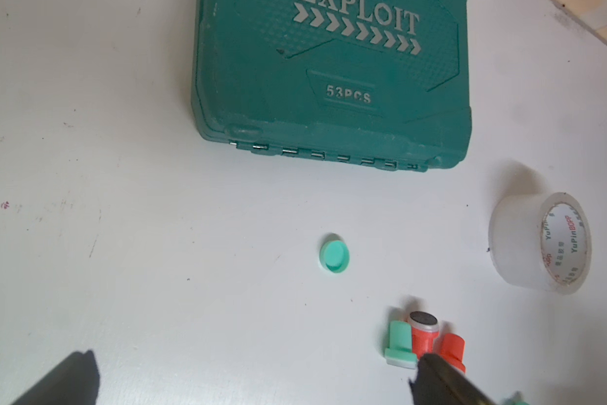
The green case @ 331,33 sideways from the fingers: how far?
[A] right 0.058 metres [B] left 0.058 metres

[A] right 0.058 metres

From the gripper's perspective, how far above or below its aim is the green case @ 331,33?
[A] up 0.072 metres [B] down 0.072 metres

[A] up 0.072 metres

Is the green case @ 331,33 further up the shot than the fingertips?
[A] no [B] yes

[B] yes

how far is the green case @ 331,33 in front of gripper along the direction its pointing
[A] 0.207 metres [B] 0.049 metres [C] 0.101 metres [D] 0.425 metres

[A] 0.207 metres

